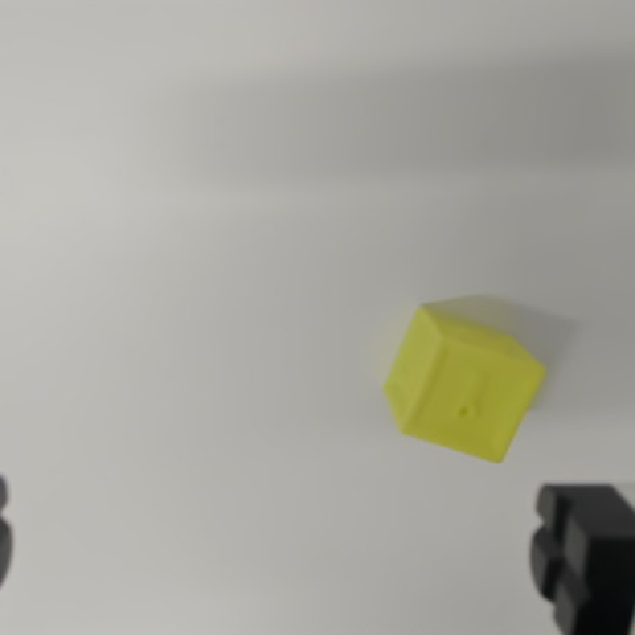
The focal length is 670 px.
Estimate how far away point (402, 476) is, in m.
0.397
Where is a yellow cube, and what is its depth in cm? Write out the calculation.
Position in the image: (463, 384)
Edge pixels: (397, 355), (523, 416)
Size in pixels = sqrt((523 - 397)**2 + (416 - 355)**2) = 140 px
Physical size ~ 7.0 cm
Depth = focal length * physical size / size in pixels = 670 * 7.0 / 140 = 33.5 cm
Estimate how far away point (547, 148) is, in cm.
34.0
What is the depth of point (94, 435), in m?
0.386
